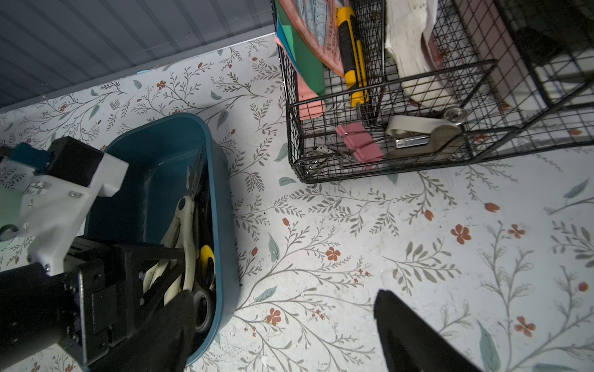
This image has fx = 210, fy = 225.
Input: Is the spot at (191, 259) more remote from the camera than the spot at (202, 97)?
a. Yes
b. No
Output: b.
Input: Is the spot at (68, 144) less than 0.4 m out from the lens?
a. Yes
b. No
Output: a.
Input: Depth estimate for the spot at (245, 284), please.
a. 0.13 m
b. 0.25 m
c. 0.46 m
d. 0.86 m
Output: b.
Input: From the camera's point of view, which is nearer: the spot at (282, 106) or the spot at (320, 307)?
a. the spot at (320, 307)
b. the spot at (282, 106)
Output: a.
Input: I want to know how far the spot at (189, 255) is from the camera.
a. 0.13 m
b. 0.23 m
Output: b.
